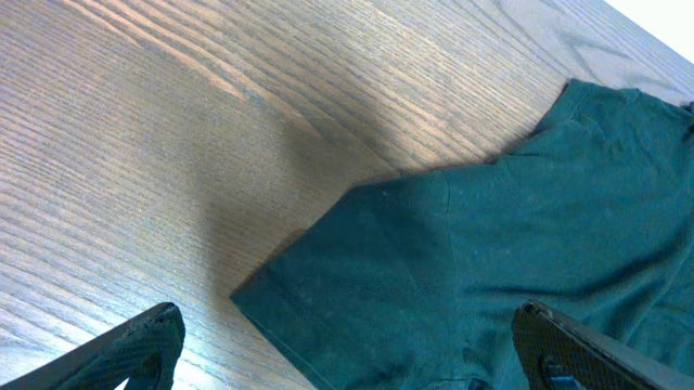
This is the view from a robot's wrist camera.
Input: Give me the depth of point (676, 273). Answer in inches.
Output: 13.7 in
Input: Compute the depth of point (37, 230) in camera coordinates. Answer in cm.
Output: 19.4 cm
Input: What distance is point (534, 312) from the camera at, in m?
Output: 0.088 m
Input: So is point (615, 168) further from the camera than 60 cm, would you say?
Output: no
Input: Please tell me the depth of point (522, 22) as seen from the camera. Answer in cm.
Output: 37.2 cm
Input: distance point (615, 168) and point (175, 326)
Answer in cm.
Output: 42.3 cm
